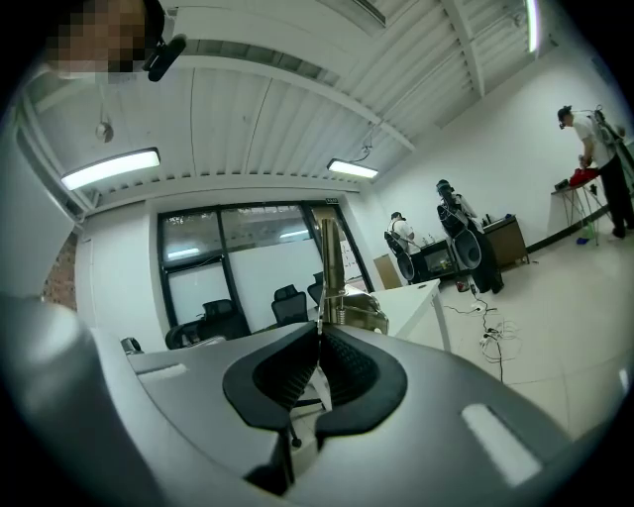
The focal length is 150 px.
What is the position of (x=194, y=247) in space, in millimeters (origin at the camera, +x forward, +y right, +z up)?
(1800, -1789, 40)

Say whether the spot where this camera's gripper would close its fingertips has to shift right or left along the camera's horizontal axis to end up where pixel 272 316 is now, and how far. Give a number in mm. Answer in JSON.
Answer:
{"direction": "left", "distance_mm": 654}

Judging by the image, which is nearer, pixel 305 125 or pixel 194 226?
pixel 305 125

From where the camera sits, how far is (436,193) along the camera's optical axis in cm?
233.6

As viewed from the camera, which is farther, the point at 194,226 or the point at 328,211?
the point at 328,211

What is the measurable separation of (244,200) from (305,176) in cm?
123.9

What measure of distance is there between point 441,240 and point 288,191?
2.92 m

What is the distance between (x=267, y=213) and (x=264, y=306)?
1.59 m

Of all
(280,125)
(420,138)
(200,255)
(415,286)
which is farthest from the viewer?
(420,138)

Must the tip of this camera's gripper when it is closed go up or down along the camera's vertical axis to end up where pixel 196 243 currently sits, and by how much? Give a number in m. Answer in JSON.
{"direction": "up", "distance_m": 0.151}

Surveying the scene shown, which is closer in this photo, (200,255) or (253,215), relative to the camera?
(200,255)

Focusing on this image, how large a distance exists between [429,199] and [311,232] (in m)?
2.44

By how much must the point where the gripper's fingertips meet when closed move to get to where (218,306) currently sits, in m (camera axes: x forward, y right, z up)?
(0.979, -0.841, -0.428)

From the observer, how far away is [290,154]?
6.839 feet

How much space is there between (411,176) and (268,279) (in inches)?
132.52

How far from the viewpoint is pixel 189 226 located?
6.025 ft

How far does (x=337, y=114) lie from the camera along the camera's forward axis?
5.204 feet

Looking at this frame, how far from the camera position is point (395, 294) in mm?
916

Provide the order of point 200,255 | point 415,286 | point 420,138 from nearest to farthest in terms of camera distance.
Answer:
1. point 415,286
2. point 200,255
3. point 420,138

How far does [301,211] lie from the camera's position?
2971mm

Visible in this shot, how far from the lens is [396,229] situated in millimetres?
2250

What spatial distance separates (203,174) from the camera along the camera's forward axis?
172.5 centimetres

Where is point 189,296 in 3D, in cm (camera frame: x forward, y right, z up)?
(155.0, -168.2, -61.2)

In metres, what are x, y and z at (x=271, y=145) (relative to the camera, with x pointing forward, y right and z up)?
(1.773, -0.644, 1.451)

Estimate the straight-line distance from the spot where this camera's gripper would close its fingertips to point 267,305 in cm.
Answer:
219.6

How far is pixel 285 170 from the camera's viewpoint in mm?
2375

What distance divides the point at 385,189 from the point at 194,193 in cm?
370.4
